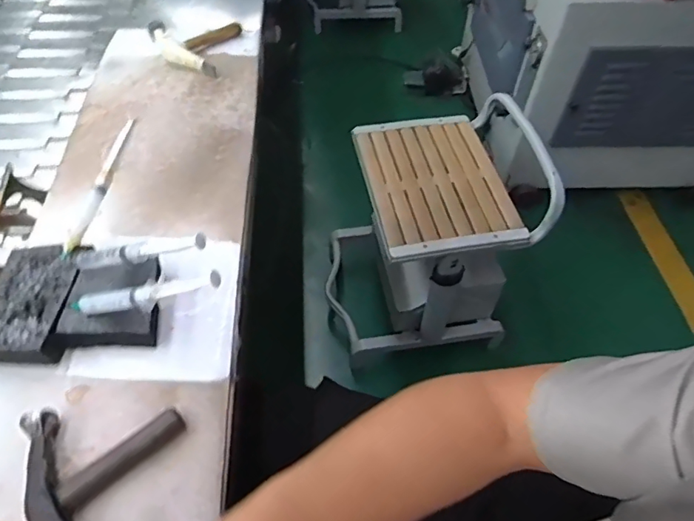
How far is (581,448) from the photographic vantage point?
12.57 inches

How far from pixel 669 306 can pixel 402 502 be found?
1.446m

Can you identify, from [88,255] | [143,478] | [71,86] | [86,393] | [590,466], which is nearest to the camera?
[590,466]

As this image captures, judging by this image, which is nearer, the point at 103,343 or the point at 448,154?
the point at 103,343

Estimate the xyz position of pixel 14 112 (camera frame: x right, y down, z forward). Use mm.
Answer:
(-552, -245, 822)

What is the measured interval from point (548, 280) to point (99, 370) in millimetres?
1378

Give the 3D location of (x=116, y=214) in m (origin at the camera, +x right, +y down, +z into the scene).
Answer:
(-0.280, -0.055, 0.602)

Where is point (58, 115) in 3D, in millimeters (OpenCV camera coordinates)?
(-473, -237, 811)

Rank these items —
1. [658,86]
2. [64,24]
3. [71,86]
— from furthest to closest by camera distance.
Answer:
[658,86] → [64,24] → [71,86]

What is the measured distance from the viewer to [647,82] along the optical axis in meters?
1.318

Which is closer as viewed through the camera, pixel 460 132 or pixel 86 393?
pixel 86 393

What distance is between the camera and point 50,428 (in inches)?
17.39

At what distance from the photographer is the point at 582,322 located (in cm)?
152.2

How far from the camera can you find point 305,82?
182.4 cm

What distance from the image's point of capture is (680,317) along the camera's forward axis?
1449 mm

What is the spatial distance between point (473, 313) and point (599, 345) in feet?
1.806

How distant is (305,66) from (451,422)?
169.7cm

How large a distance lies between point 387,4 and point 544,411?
2216 mm

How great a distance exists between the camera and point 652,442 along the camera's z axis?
278mm

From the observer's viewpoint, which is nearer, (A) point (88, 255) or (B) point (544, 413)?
(B) point (544, 413)

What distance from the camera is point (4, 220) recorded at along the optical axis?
0.678 metres

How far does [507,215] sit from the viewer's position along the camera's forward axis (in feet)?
3.248

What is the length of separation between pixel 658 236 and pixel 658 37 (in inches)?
26.23
